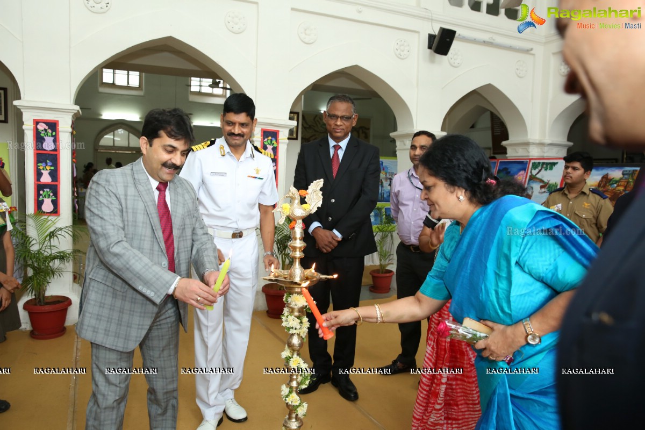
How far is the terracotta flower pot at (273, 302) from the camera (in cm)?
528.9
